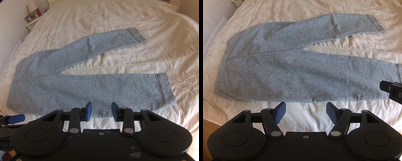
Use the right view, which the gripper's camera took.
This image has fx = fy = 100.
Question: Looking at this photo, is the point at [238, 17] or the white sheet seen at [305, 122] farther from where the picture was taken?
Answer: The point at [238, 17].

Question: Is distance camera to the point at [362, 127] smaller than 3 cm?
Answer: No.

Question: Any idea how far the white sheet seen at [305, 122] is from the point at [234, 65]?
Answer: Around 38.7 cm.

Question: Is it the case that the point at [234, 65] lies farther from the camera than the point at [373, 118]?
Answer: Yes.

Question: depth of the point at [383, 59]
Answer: Around 30.9 cm.

